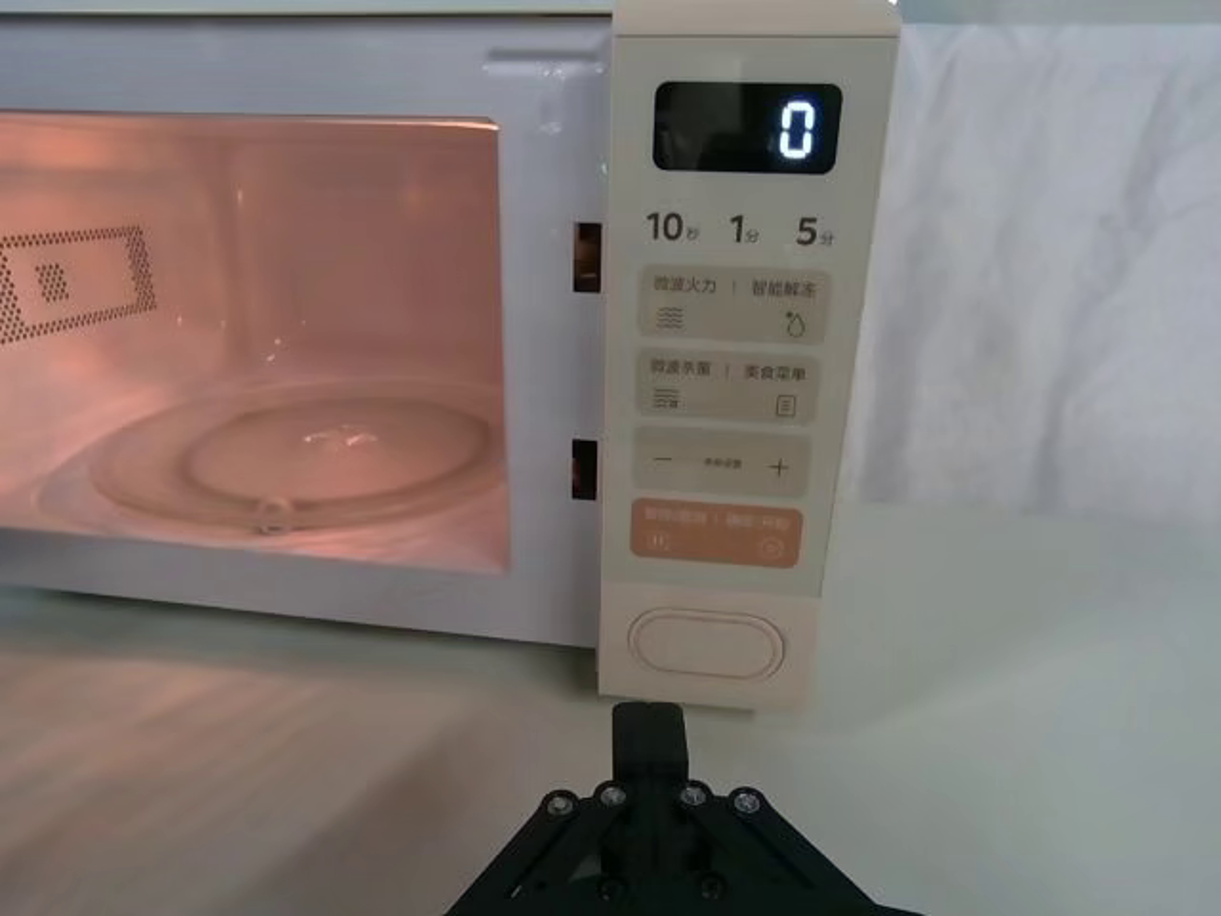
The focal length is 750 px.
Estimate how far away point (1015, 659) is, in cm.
35.1
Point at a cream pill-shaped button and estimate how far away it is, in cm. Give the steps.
Location: (676, 640)
Opposite edges: (628, 635), (782, 651)
Size in the image = √((782 − 628)² + (651 − 635)²) = 155 px
Actual size ≈ 5.7 cm
Depth = focal length × actual size ÷ size in the image = 750 × 5.7 ÷ 155 = 27.6 cm
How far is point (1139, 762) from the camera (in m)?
0.291
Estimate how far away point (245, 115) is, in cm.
23.7
